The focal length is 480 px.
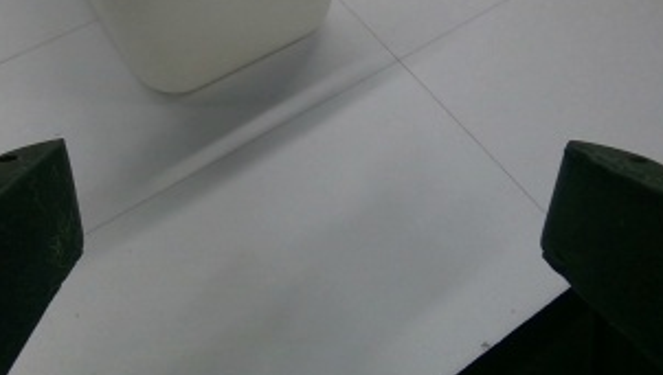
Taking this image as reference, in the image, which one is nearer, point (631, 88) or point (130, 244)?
point (130, 244)

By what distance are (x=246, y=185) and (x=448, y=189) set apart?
75 millimetres

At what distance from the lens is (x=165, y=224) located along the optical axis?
16.5cm

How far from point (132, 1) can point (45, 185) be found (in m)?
0.083

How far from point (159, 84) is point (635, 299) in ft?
0.532

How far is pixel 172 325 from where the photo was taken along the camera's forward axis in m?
0.150

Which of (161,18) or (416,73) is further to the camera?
(416,73)

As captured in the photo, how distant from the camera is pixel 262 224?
6.66 inches

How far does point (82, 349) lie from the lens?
144 millimetres

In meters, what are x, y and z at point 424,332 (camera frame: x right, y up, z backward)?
(0.030, -0.047, -0.158)

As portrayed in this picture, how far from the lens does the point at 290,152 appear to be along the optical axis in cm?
18.4

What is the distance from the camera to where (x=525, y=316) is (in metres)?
0.164

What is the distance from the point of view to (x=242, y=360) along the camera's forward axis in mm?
148

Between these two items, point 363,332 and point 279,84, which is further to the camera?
point 279,84

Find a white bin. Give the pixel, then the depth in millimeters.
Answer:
(222, 9), 159 millimeters

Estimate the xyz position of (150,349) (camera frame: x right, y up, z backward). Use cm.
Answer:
(-5.8, -5.2, -14.6)

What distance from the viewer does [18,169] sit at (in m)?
0.071

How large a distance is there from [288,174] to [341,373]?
7.3 cm
